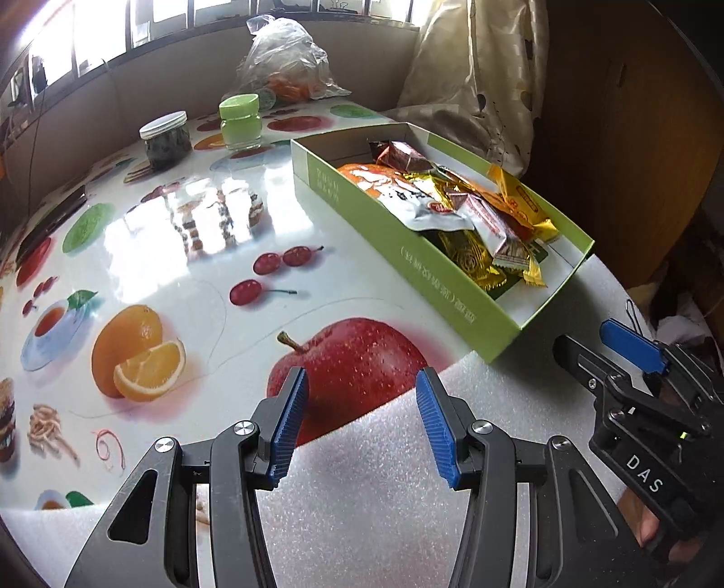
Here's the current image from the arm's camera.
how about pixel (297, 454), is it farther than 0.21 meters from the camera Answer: No.
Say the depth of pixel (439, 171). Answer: About 0.216 meters.
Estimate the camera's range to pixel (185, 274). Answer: About 0.163 meters.
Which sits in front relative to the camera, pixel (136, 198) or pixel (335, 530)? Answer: Pixel (335, 530).
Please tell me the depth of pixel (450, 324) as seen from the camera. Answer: About 0.153 meters.
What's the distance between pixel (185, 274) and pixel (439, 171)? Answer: About 0.217 meters.
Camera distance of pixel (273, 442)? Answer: About 0.071 meters.
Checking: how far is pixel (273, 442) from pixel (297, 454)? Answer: About 0.043 meters.
